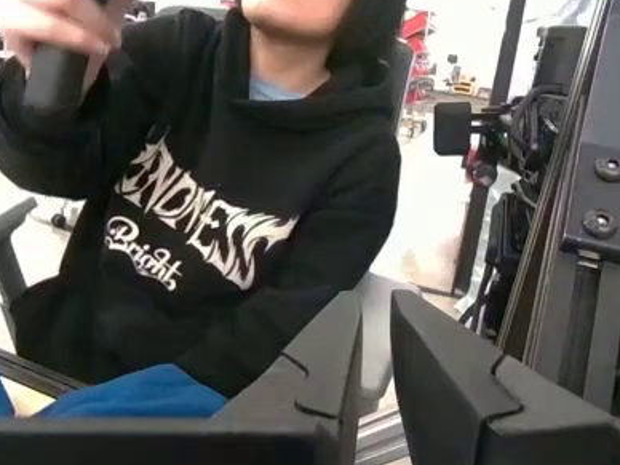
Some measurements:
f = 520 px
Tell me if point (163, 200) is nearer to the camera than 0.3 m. No
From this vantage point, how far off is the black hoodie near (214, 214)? 46.7 cm
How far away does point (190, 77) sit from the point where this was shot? 49.5 cm
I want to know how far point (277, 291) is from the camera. 45.3 cm
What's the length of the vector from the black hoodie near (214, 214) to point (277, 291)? 8.9 cm
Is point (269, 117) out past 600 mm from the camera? No
